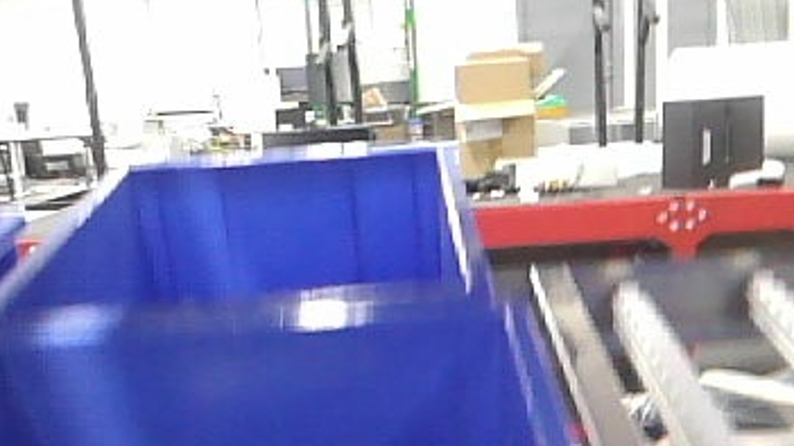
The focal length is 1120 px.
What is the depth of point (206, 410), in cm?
72.5
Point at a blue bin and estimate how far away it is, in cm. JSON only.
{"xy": [351, 216], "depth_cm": 113.1}
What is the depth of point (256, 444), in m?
0.73
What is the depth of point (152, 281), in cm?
114.1
